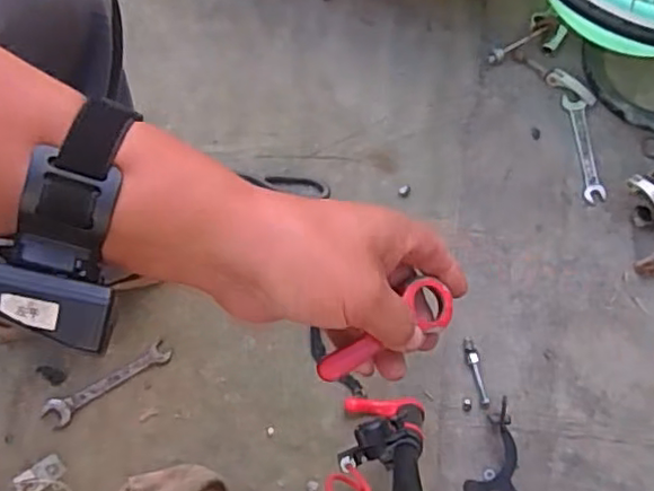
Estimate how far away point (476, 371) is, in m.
0.805
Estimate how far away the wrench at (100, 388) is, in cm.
77.8
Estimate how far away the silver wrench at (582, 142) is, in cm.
89.8
